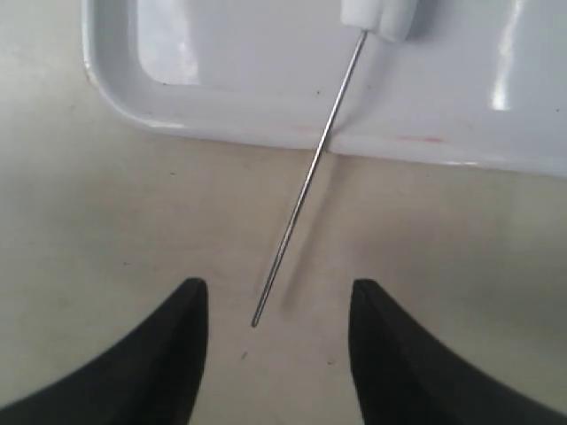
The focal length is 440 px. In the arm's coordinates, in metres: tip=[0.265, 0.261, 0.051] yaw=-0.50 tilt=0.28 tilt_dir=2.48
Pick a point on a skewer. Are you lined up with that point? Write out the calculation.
Skewer: at (299, 204)
Where the gripper would land: (320, 227)
Offset right in the picture ≈ -0.009 m
Offset up in the picture ≈ 0.009 m
Picture right, in the arm's axes = (cos(yaw), sin(yaw)) = (cos(-0.50), sin(-0.50)) = (0.878, -0.479)
Picture up, in the arm's axes = (-sin(yaw), cos(yaw)) = (0.479, 0.878)
Move = offset right * picture right + offset up * picture up = -0.009 * (0.878, -0.479) + 0.009 * (0.479, 0.878) = (-0.004, 0.012) m
New position = tip + move = (0.265, 0.261) + (-0.004, 0.012) = (0.261, 0.273) m
Length of the move = sqrt((-0.004)^2 + 0.012^2) = 0.013 m
Lined up (within 0.02 m)? 0.013 < 0.02, so yes
